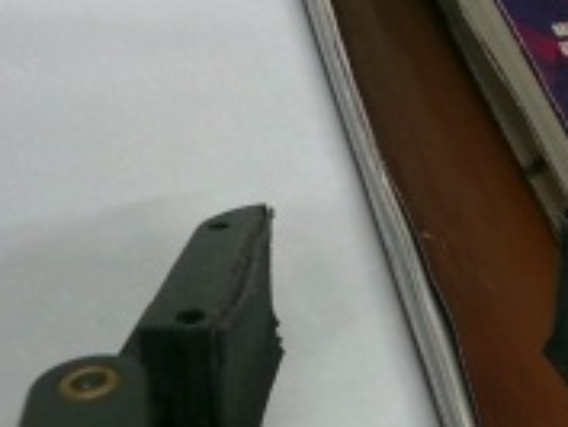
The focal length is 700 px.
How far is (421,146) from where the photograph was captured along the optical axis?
17.6 cm

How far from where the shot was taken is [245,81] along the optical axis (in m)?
0.167

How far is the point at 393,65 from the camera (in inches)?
7.32

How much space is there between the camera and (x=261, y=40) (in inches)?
6.94

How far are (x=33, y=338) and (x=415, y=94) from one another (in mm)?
114

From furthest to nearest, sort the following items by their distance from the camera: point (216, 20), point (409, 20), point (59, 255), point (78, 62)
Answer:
1. point (409, 20)
2. point (216, 20)
3. point (78, 62)
4. point (59, 255)

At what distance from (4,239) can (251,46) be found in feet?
0.256

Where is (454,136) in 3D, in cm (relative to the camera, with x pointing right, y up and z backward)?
(4.6, 2.1, -18.5)

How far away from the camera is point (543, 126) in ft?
0.585

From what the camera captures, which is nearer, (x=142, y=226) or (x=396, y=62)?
(x=142, y=226)

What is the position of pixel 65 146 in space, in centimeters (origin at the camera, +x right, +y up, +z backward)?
(-4.1, 1.3, -13.8)

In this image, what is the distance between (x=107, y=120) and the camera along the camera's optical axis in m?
0.144

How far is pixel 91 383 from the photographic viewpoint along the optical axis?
0.071 meters

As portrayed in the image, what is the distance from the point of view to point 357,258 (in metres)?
0.156

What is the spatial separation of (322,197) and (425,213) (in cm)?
2.6

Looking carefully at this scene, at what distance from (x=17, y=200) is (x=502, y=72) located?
12.6 cm

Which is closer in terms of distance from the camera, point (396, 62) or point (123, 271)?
point (123, 271)

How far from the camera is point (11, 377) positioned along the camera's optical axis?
4.47 inches

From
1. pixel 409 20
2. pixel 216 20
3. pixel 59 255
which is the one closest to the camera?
pixel 59 255

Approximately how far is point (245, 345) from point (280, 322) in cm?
5.8

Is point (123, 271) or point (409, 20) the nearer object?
point (123, 271)

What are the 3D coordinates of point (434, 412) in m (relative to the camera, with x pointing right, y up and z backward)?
(0.032, -0.042, -0.145)

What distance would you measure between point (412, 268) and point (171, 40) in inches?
2.97
